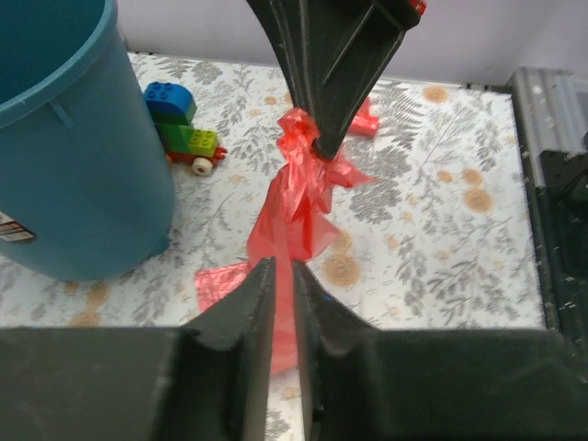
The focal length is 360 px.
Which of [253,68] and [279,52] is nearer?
[279,52]

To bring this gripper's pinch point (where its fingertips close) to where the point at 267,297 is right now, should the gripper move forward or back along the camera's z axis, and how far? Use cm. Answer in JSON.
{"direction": "back", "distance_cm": 3.4}

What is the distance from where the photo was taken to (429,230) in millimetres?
472

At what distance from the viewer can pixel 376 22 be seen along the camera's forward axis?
0.187 metres

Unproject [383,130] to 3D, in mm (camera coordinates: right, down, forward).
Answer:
(152, -146, 565)

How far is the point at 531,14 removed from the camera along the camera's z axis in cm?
55.9

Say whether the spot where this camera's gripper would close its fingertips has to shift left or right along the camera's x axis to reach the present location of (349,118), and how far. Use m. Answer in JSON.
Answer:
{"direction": "right", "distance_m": 0.035}

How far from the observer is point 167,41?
2.298 feet

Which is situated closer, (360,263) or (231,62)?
(360,263)

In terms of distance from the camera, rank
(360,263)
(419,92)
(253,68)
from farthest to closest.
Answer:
(253,68)
(419,92)
(360,263)

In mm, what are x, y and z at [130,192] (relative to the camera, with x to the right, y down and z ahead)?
(-155, -31, 358)

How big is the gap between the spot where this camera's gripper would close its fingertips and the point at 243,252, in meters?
0.320

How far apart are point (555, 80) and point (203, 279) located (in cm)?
67.1

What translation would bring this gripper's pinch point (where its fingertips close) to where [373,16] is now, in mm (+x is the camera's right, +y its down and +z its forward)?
(46, -125, 35)

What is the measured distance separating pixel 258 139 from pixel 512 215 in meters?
0.377

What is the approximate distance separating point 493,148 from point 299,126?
47.7cm

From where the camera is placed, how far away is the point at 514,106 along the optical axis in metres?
0.607

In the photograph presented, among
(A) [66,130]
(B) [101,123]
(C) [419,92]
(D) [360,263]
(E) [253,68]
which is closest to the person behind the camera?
(A) [66,130]

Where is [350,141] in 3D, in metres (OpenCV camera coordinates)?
(0.098, -0.128, 0.556)

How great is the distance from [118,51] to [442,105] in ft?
1.636

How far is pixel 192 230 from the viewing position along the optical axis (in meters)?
0.483

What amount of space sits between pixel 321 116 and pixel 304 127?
0.41 inches

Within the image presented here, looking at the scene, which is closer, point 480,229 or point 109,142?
point 109,142

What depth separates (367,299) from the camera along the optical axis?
0.427m

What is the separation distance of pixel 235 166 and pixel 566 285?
45.5 centimetres

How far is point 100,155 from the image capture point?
296 millimetres

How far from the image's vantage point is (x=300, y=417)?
365 millimetres
